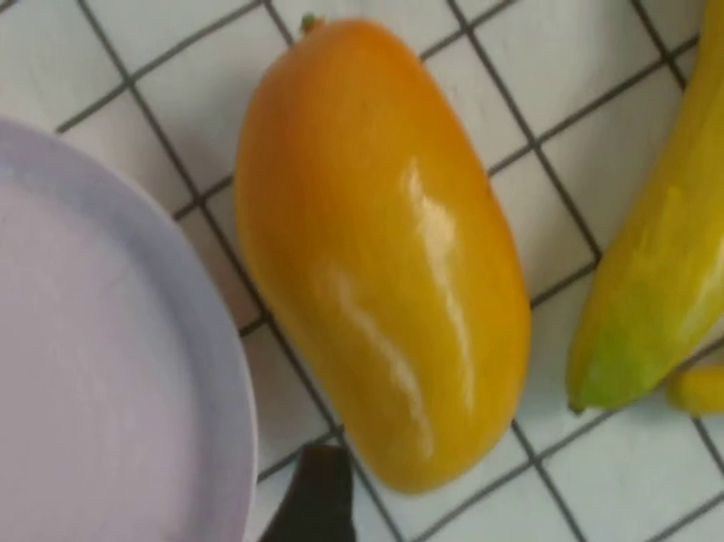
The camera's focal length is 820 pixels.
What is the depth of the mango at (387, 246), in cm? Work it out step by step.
Physical size ~ 6.2 cm
Opposite edges: (273, 312), (489, 188)
Size in pixels = sqrt((489 - 273)**2 + (312 - 188)**2) = 249 px
Distance from the camera = focal length * physical size / size in pixels = 820 * 6.2 / 249 = 20.4 cm
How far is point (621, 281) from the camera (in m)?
0.220
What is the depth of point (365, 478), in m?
0.246
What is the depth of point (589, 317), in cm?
22.9
